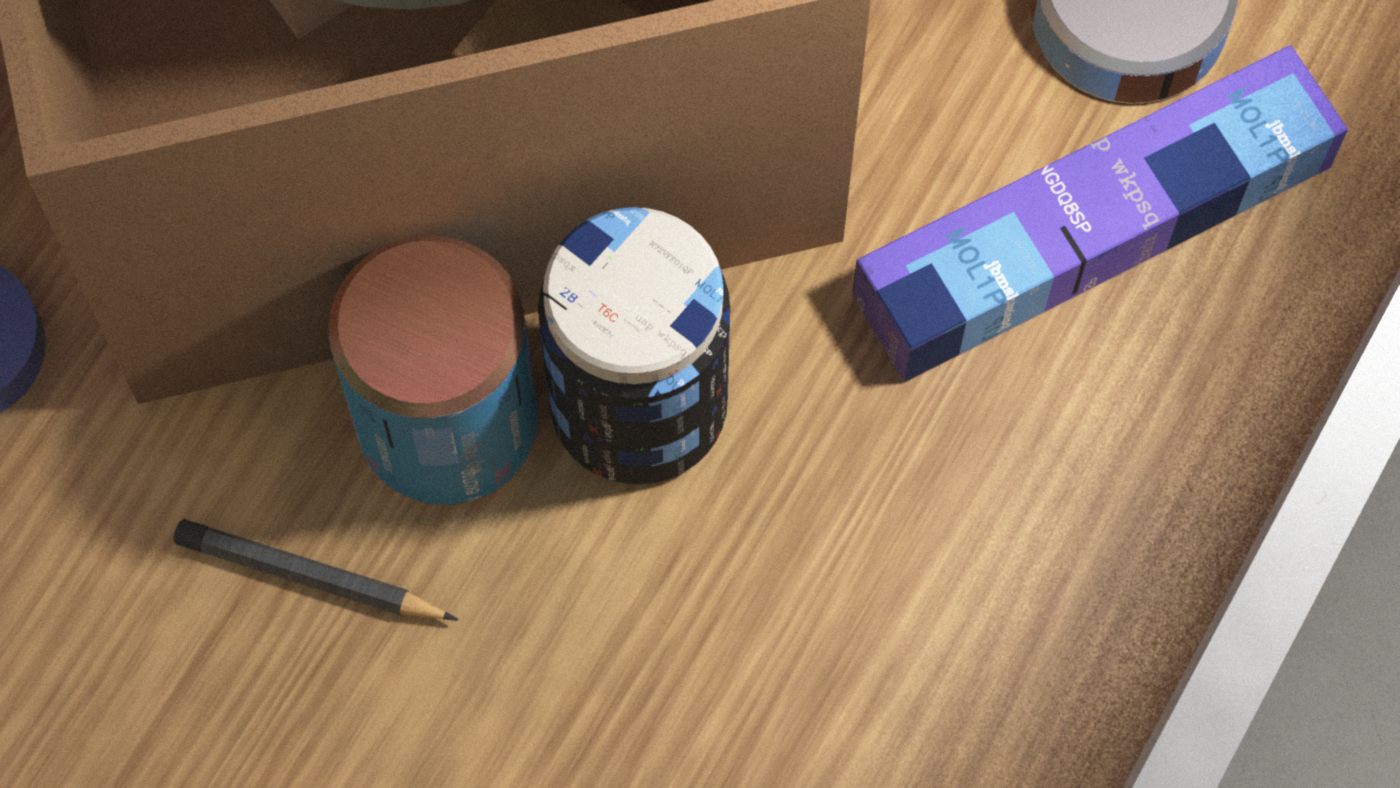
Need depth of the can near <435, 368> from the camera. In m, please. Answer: 1.12
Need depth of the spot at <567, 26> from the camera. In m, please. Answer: 1.23
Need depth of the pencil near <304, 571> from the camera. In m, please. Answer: 1.20
